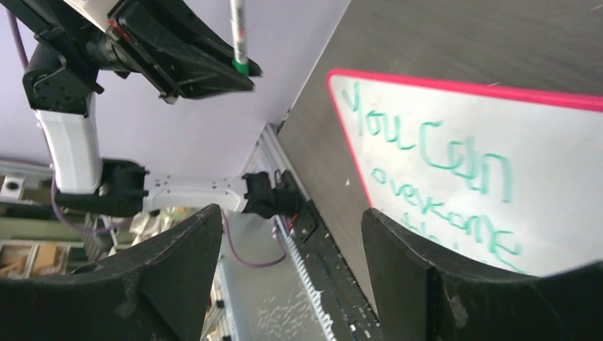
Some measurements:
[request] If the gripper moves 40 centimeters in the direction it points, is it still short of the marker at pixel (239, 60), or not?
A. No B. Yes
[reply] A.
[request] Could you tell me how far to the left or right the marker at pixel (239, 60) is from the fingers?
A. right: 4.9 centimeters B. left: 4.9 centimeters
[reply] B.
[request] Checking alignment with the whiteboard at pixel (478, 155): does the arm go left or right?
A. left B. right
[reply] B.
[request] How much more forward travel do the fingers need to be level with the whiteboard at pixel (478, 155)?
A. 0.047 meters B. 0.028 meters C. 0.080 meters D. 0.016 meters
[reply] C.
